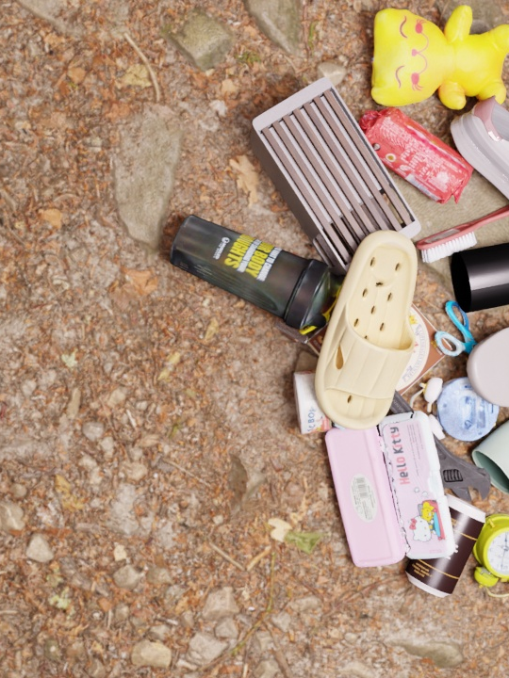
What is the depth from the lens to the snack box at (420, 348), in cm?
119.5
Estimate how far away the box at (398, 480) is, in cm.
116.7
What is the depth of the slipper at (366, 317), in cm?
107.6
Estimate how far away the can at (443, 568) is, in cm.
120.1
